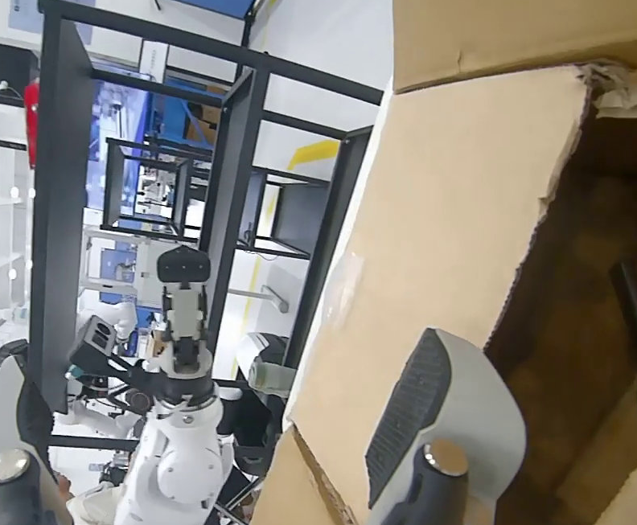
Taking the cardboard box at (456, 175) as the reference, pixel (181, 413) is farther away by 193 mm.
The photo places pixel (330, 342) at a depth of 265 mm.
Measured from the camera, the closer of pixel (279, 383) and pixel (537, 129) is pixel (537, 129).
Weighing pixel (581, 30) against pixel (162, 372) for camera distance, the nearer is pixel (581, 30).
